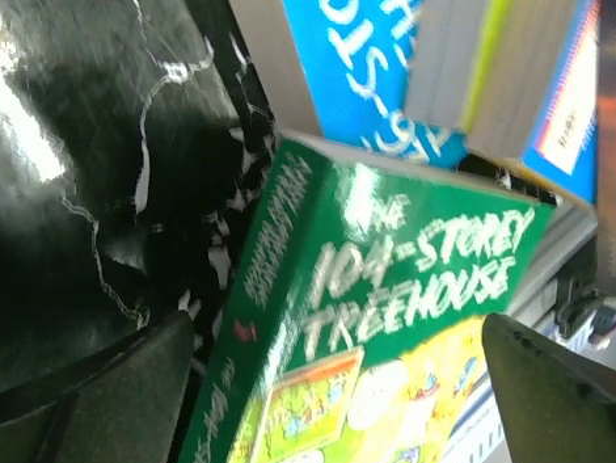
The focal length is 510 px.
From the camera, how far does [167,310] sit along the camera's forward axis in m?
0.162

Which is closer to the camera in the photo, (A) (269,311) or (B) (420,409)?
(A) (269,311)

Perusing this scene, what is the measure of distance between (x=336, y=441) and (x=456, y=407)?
7.7cm

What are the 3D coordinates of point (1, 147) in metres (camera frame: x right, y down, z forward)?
(-0.070, -0.019, 0.123)

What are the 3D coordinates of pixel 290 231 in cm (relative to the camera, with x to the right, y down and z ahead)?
(-0.4, 0.0, 12.9)

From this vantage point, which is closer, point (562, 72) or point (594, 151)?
point (562, 72)

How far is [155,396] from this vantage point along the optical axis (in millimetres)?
120

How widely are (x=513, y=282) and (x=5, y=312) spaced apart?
0.591 feet

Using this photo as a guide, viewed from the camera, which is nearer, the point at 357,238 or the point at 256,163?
the point at 357,238

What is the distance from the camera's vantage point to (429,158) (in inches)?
7.25

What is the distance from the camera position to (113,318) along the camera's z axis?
15.2cm

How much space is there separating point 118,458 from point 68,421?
0.88 inches

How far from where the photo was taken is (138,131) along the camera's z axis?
141 mm

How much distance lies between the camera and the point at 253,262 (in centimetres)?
13.9

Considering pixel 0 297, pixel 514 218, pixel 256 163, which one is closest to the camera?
pixel 0 297

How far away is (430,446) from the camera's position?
22.8 cm

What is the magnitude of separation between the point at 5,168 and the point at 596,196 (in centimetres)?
18.7

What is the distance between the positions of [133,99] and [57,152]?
2.3 centimetres

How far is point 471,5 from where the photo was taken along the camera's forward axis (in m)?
0.148

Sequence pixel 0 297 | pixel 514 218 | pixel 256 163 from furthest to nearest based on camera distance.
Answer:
1. pixel 514 218
2. pixel 256 163
3. pixel 0 297

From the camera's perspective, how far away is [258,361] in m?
0.137

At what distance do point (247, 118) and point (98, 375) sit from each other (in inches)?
3.56

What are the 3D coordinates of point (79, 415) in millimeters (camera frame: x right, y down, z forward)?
(-38, 31, 87)
